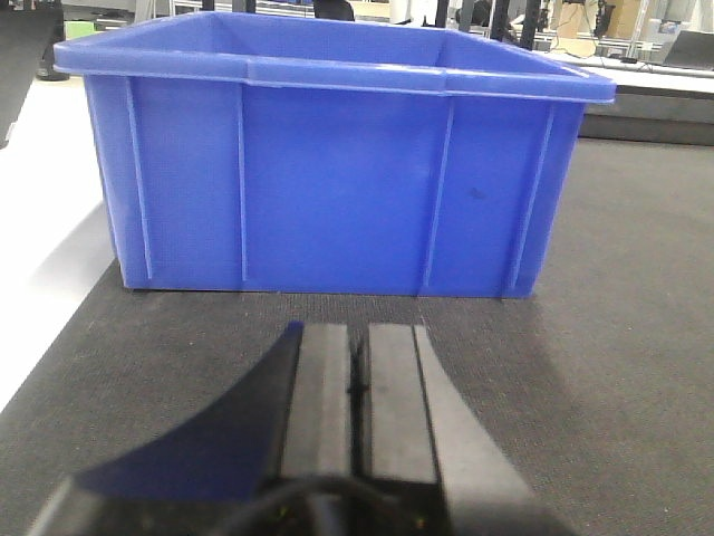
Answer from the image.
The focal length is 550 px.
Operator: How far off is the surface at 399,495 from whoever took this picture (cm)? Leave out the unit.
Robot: 7.2
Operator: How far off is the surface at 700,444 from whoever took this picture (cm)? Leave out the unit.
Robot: 30.3
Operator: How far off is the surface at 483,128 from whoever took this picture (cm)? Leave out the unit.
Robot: 37.1
